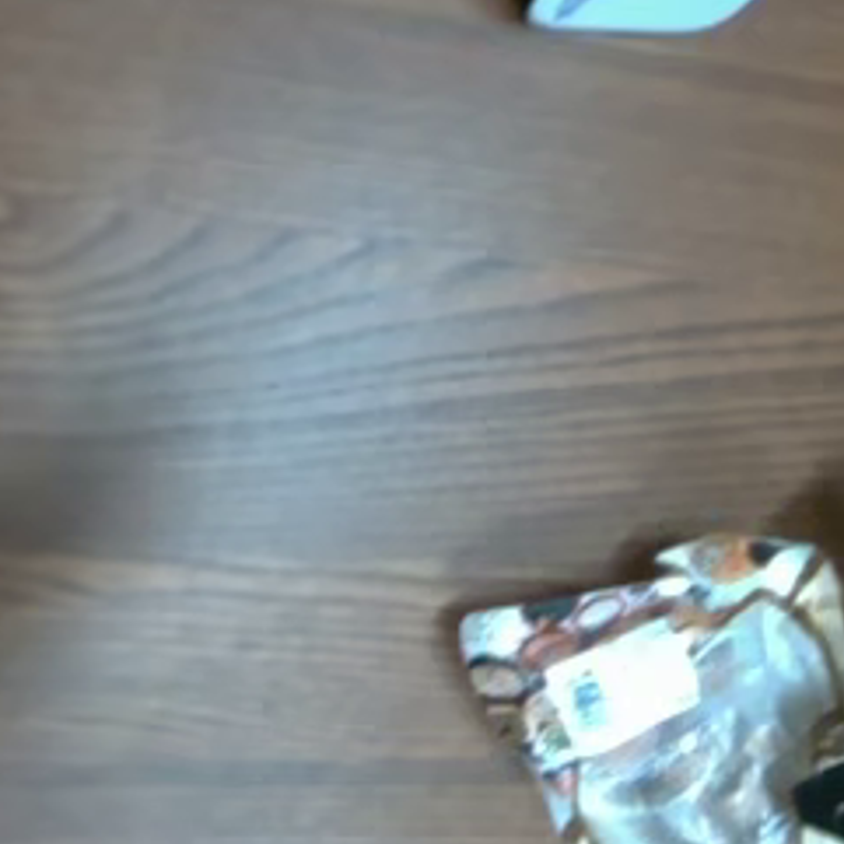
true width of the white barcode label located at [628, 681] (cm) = 3
